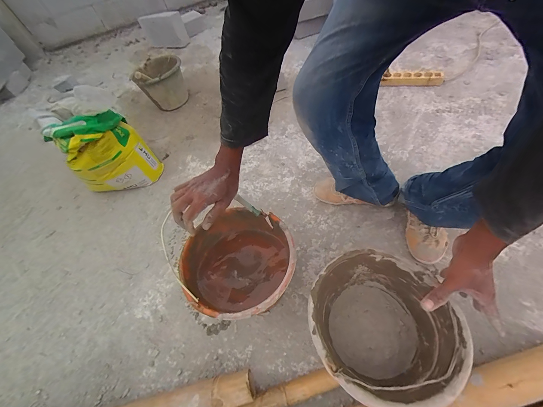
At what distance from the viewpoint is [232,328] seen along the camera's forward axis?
26.94 inches

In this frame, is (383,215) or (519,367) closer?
(519,367)

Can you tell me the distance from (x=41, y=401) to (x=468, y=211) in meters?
1.13

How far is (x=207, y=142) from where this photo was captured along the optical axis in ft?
3.94

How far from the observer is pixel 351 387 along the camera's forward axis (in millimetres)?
422

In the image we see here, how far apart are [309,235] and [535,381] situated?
55.3 cm

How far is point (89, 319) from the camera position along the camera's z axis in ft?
2.44

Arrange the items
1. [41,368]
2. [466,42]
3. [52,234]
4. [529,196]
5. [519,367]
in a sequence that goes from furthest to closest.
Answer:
[466,42]
[52,234]
[41,368]
[519,367]
[529,196]

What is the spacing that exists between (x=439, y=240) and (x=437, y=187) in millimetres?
174

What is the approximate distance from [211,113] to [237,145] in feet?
3.18

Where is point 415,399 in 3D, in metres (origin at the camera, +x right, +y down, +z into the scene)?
(0.235, 0.319, 0.402)

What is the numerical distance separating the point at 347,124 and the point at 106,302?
33.97 inches

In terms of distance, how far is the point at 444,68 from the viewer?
3.962ft

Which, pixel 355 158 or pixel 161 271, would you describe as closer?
pixel 355 158

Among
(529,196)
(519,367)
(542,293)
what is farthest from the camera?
(542,293)

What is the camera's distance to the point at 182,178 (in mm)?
1056

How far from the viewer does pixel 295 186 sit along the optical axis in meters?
0.94

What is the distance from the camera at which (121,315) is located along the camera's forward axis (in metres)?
0.73

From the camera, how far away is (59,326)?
2.433 feet

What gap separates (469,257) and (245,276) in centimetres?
44.1

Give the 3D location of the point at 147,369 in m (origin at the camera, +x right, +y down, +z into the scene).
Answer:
(-0.323, 0.435, 0.645)

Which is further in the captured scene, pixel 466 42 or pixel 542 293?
pixel 466 42

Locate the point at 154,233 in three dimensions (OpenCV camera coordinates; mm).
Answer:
(-425, 109, 900)
